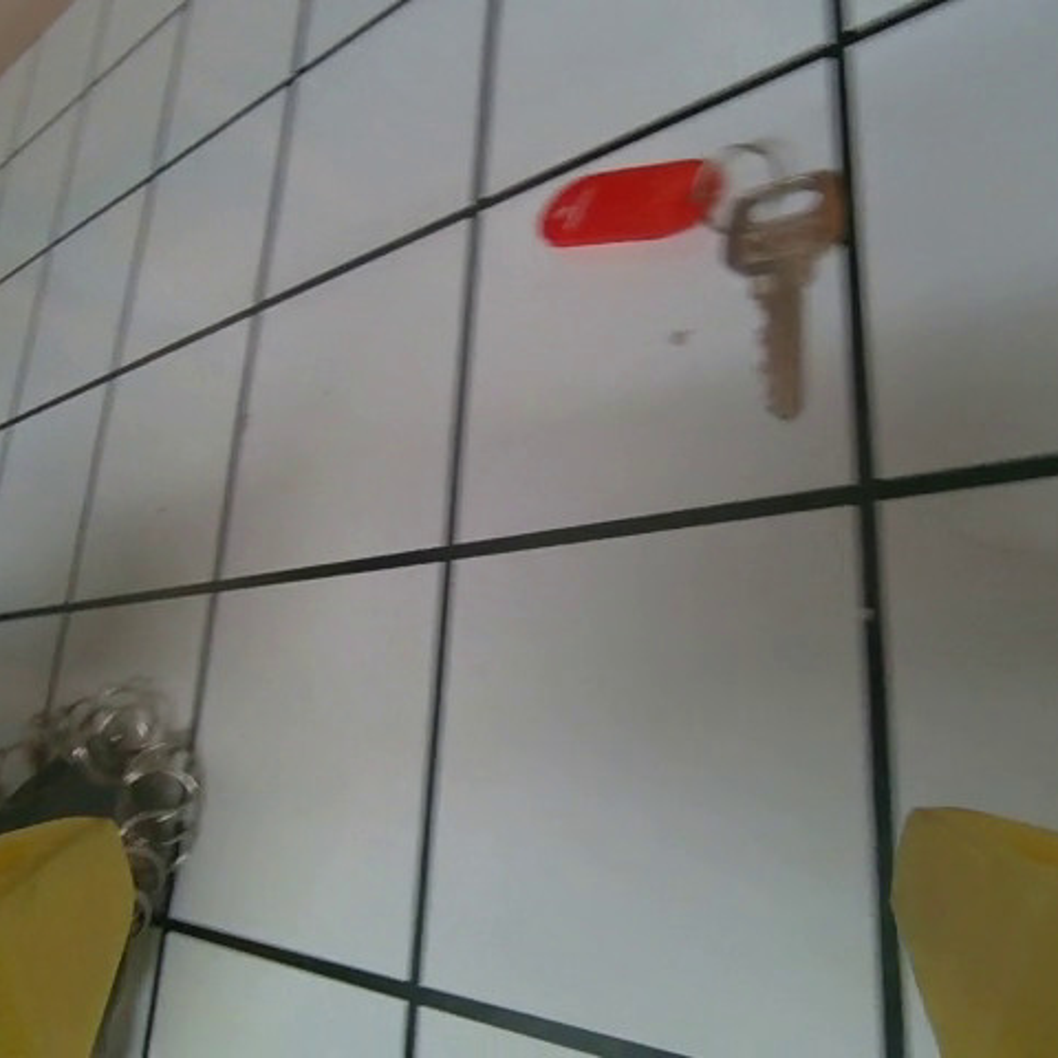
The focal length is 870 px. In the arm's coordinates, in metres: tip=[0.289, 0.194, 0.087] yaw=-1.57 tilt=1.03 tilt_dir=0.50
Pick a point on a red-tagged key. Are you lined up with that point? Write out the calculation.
Red-tagged key: pixel (629, 201)
Spot straight below the gripper: (788, 867)
Gap right in the image: about -0.014 m
Gap up in the image: about 0.148 m
Image right, in the arm's axes = (cos(yaw), sin(yaw)) = (cos(-1.57), sin(-1.57)) = (0.001, -1.000)
Image up, in the arm's axes = (-sin(yaw), cos(yaw)) = (1.000, 0.001)
Move = gap right * image right + gap up * image up = -0.014 * (0.001, -1.000) + 0.148 * (1.000, 0.001) = (0.148, 0.014) m
Target = tip + move = (0.289, 0.194) + (0.148, 0.014) = (0.437, 0.208) m
Length of the move = sqrt(0.148^2 + 0.014^2) = 0.149 m
Lined up (within 0.02 m)? 0.149 >= 0.02, so no
